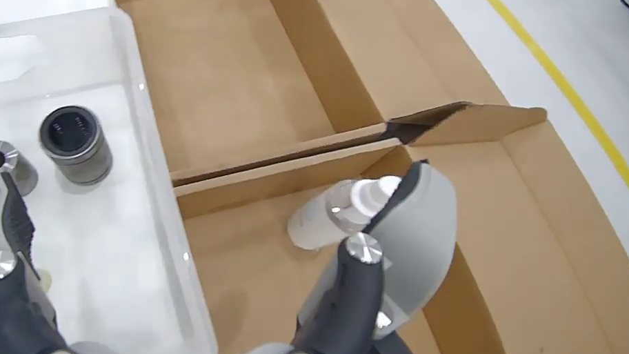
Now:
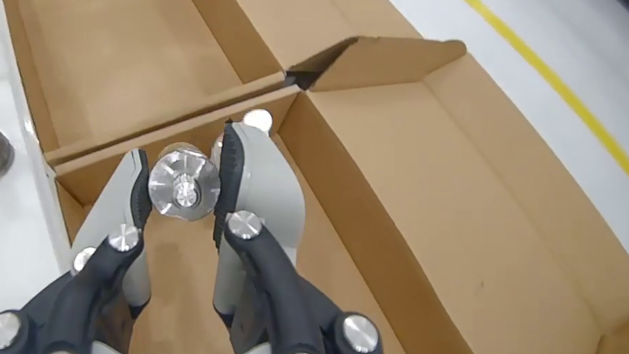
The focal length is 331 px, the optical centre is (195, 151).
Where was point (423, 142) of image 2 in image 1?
[500, 205]
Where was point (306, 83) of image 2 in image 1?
[407, 138]
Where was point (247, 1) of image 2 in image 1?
[349, 45]
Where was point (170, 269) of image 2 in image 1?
[252, 292]
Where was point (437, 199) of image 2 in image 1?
[511, 264]
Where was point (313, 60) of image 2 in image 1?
[415, 116]
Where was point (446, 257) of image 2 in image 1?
[516, 322]
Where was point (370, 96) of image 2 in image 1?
[457, 154]
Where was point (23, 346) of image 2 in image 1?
on the gripper
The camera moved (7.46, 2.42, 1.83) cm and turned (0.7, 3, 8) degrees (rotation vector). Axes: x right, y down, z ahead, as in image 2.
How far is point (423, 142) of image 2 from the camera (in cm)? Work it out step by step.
Same point in image 1: (500, 205)
Lens distortion: too large to triangulate
Estimated depth ≈ 30.5 cm
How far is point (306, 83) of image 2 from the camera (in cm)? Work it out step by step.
Same point in image 1: (407, 138)
Lens distortion: too large to triangulate
Estimated depth ≈ 28.1 cm
